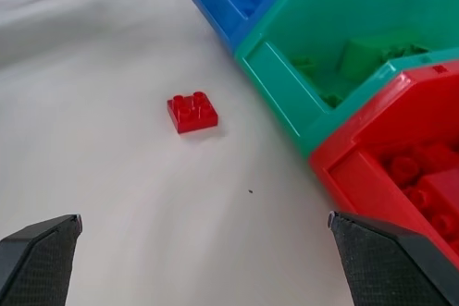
Prompt: Give me the width of the red block @ (192,113), please.
Response: 3 centimeters wide.

